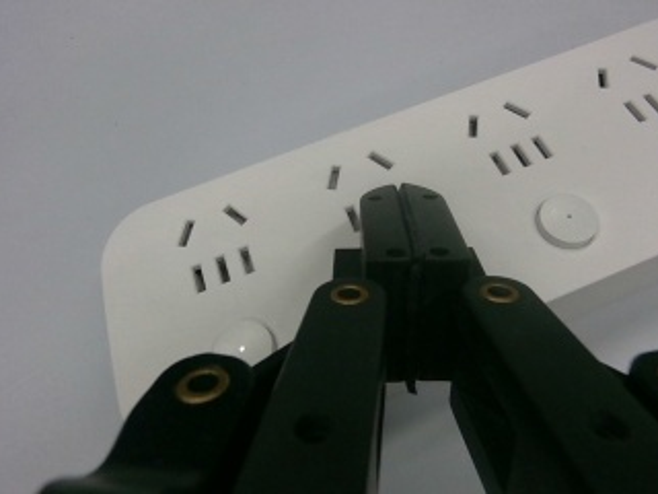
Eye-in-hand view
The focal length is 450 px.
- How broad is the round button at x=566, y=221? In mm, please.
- 14 millimeters
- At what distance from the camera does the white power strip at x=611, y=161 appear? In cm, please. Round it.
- 12 centimeters
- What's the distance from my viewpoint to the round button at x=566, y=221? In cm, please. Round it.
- 11 centimeters
